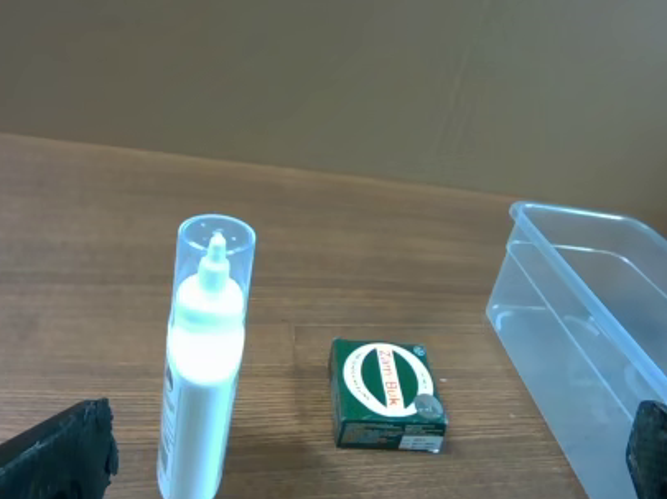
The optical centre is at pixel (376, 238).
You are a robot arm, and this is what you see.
where's the white bottle relative to the fingertips? xyz in inches, axes x right, y up, z backward Answer: (-2.3, 1.3, -4.3)
